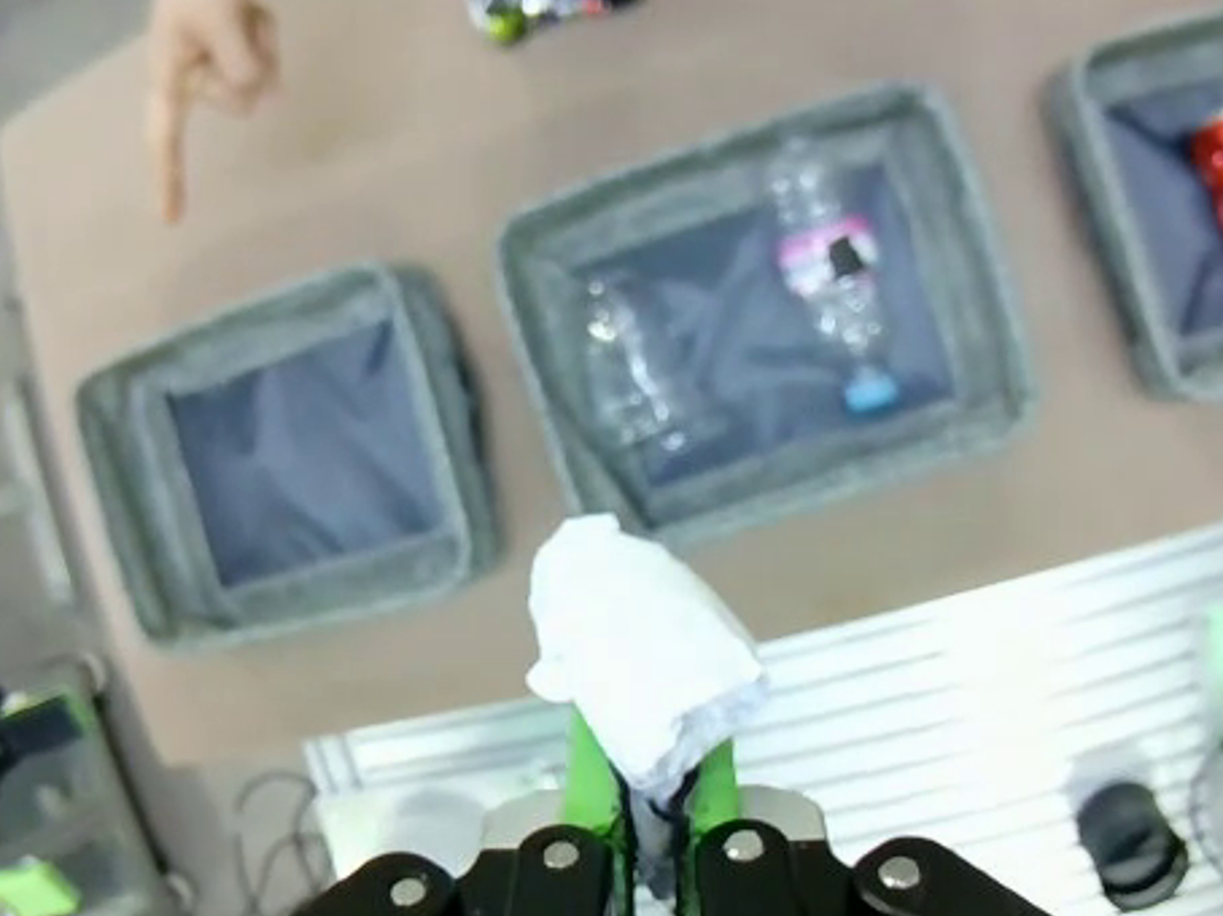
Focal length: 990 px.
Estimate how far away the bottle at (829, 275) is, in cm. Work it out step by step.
Actual span: about 17.2 cm
Endpoints: (806, 141), (853, 414)
Span in pixels = sqrt((853 - 806)^2 + (414 - 141)^2) = 277 px
Depth = focal length * actual span / span in pixels = 990 * 17.2 / 277 = 61.5 cm
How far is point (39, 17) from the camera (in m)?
1.690
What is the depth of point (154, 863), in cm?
190.6
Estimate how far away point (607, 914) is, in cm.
9.8
